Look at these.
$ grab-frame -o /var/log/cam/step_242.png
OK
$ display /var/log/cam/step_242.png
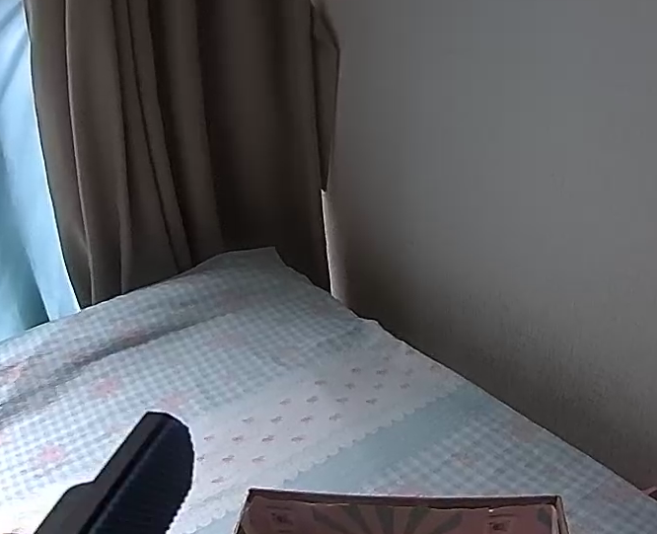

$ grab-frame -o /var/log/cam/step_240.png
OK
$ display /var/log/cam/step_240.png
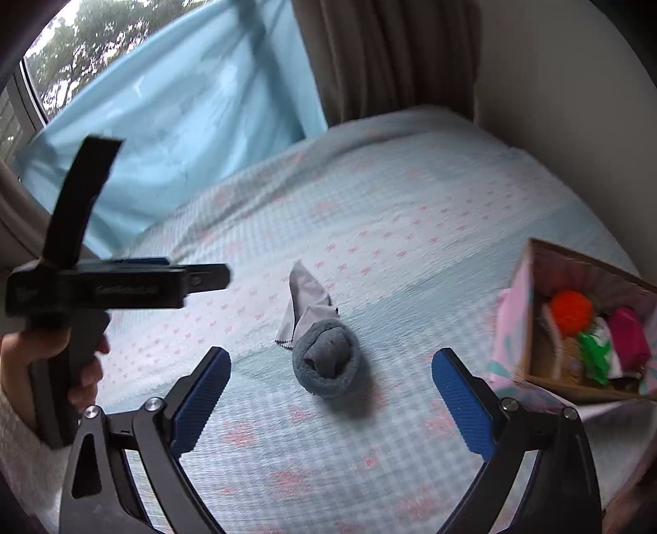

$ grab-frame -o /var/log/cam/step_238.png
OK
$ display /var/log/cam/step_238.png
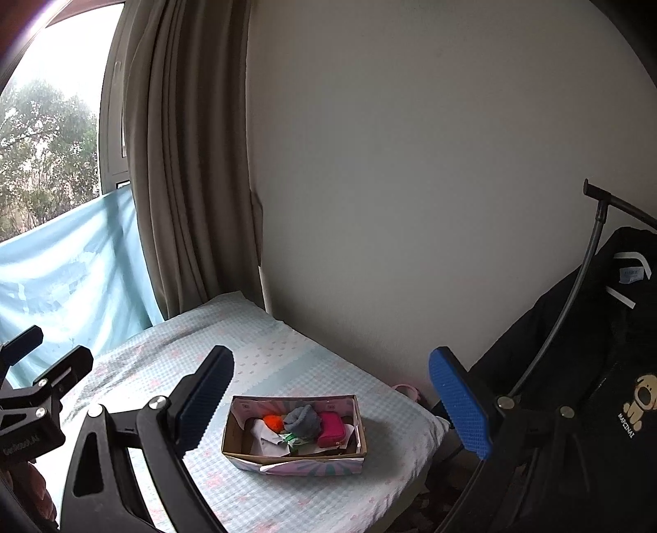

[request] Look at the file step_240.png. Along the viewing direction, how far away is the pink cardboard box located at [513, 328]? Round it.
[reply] 21 cm
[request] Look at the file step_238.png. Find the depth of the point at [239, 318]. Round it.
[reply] 97 cm
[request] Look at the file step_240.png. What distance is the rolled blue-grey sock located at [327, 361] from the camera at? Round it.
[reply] 25 cm
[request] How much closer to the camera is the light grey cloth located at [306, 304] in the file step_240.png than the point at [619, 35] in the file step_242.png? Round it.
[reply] 19 cm
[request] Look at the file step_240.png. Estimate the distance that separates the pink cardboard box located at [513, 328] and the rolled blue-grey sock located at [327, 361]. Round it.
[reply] 20 cm
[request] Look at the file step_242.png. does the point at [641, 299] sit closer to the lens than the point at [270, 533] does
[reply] no
